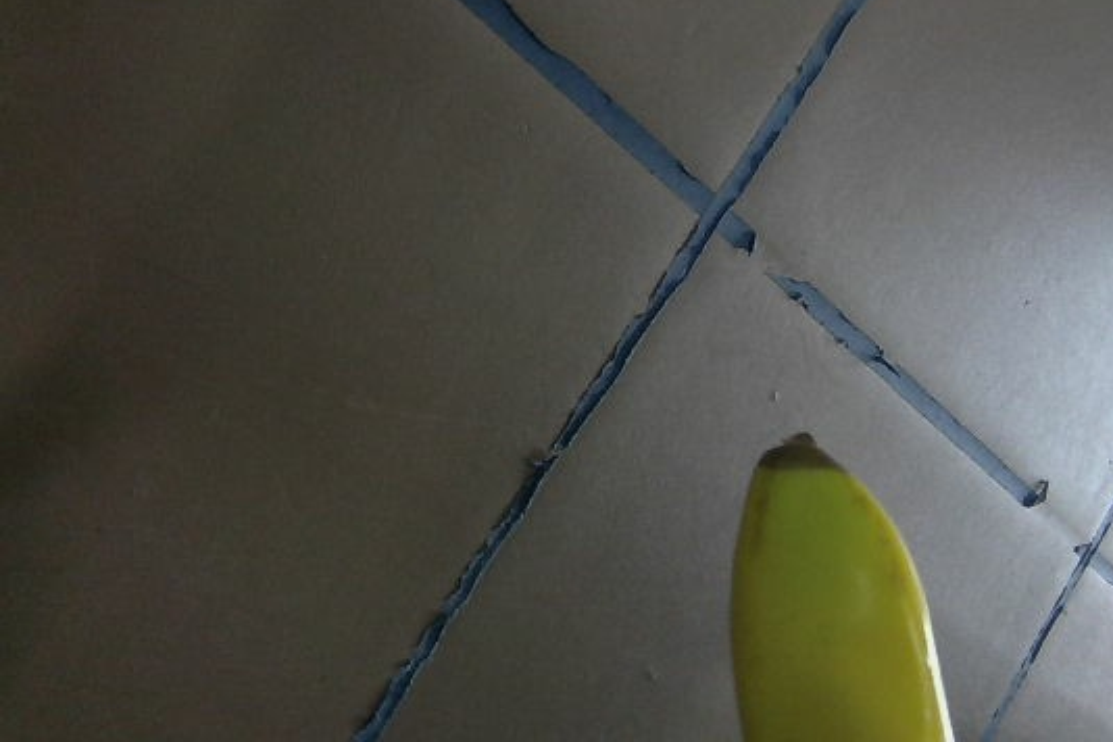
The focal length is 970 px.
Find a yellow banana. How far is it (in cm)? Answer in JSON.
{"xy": [836, 663], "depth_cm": 17.3}
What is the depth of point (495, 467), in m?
0.331
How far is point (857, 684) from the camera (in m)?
0.171
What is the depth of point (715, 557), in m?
0.405
